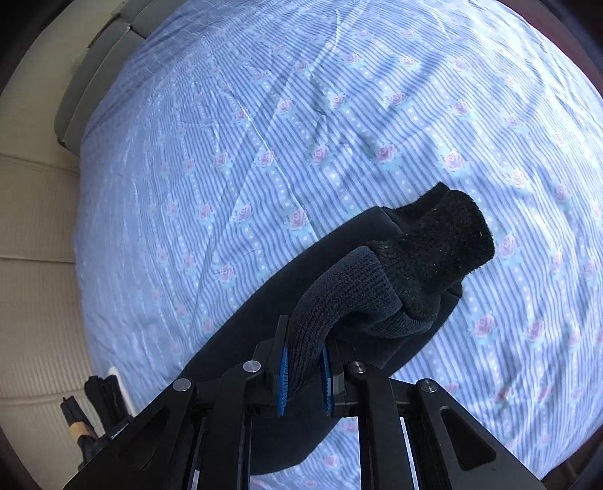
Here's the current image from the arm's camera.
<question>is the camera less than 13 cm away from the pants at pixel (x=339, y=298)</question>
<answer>Yes</answer>
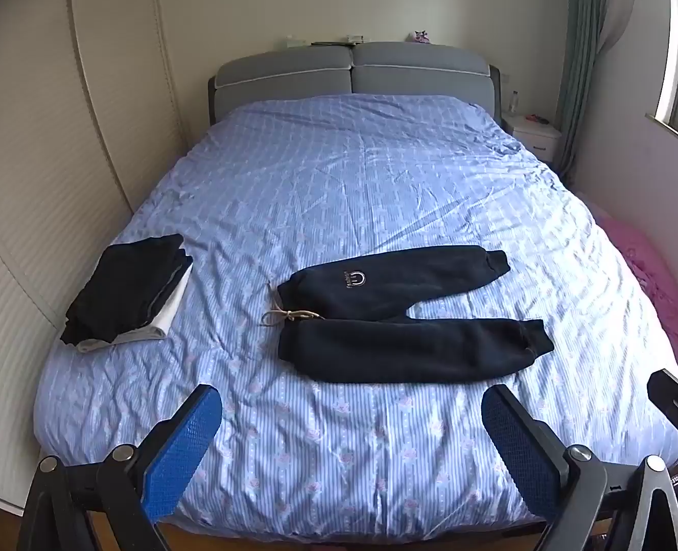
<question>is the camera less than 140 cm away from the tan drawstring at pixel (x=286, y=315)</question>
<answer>Yes</answer>
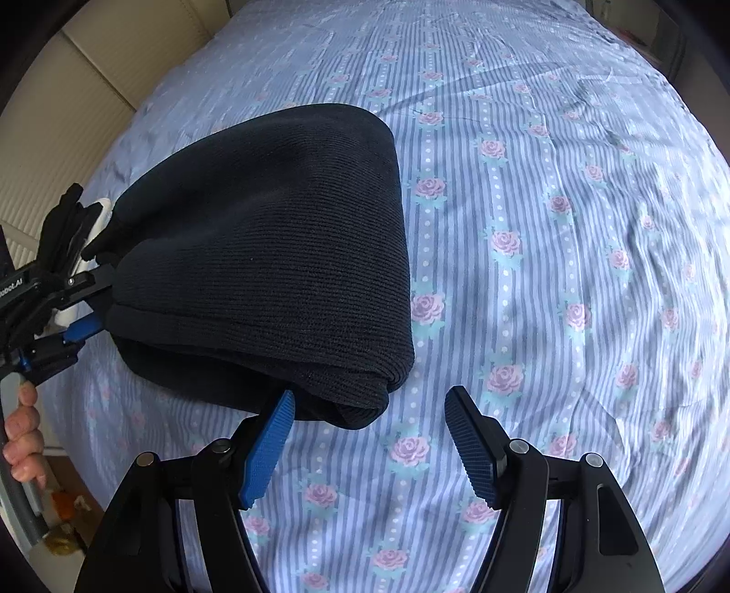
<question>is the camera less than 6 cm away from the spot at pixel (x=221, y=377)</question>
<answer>No</answer>
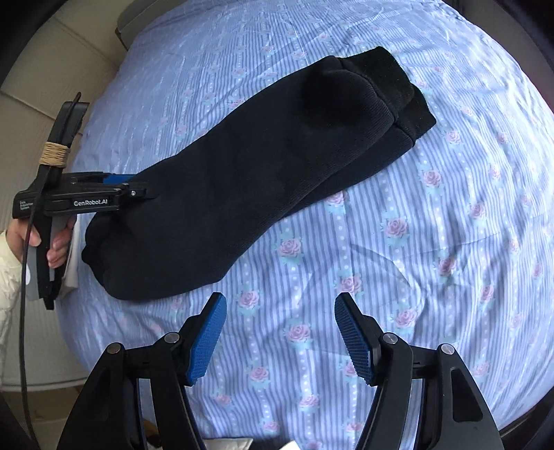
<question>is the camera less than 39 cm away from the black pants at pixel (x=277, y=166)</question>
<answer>Yes</answer>
